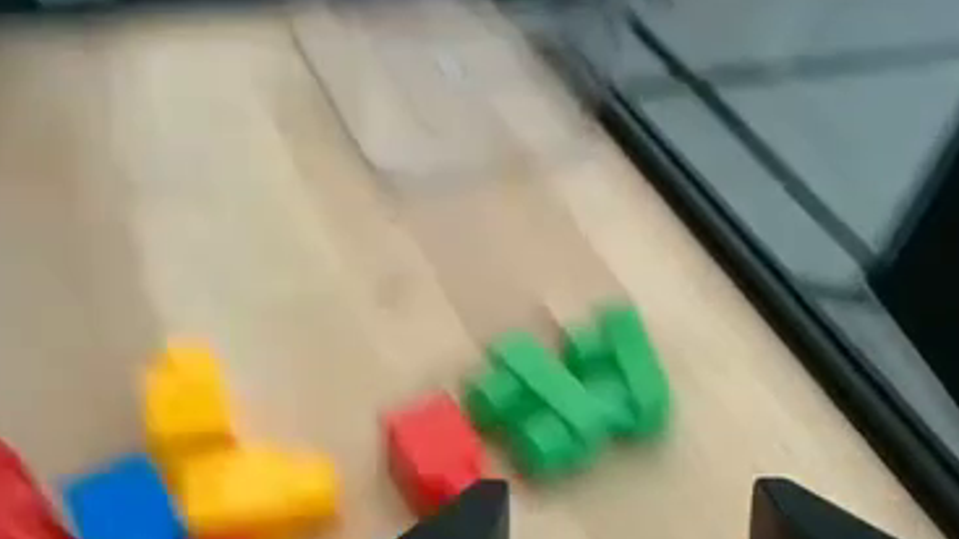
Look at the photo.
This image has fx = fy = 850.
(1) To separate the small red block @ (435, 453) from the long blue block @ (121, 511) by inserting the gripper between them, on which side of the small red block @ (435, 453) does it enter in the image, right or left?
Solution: Left
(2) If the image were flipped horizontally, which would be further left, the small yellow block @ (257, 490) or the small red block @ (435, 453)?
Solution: The small red block
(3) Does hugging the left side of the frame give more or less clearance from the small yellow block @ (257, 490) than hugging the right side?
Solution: Less
